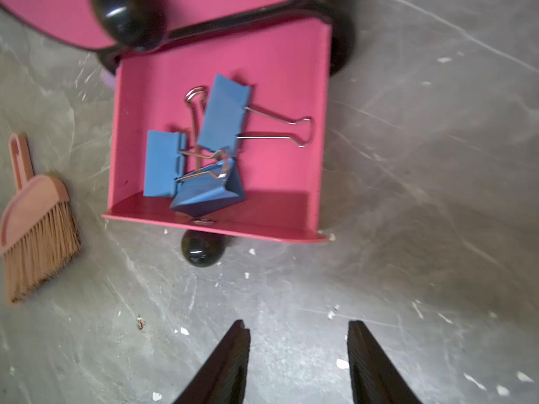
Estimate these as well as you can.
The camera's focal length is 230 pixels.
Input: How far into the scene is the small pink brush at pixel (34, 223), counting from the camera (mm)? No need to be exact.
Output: From the viewpoint of this photo, the small pink brush at pixel (34, 223) is 258 mm away.
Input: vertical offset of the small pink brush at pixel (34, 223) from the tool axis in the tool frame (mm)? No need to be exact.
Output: In the gripper's frame, the vertical correction needed to align with the small pink brush at pixel (34, 223) is 47 mm down.
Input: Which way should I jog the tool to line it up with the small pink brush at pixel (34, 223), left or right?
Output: In this image, the small pink brush at pixel (34, 223) sits on the gripper's left.
